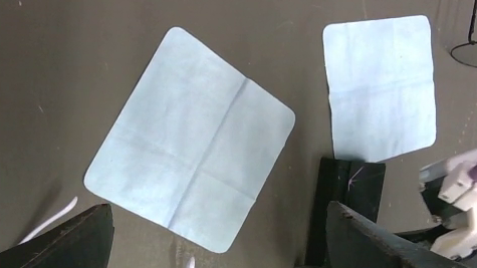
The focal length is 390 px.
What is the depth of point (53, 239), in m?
0.106
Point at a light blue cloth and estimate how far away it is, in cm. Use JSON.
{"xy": [378, 59], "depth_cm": 37.9}
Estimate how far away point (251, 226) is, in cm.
34.1
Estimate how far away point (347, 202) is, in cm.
33.9
